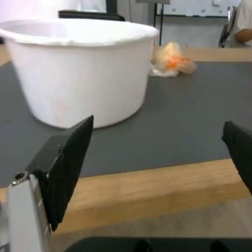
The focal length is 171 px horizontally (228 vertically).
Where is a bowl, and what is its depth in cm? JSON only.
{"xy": [78, 69], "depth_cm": 20.3}
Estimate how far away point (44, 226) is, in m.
0.073
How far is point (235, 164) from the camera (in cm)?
11.8
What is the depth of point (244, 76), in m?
0.488
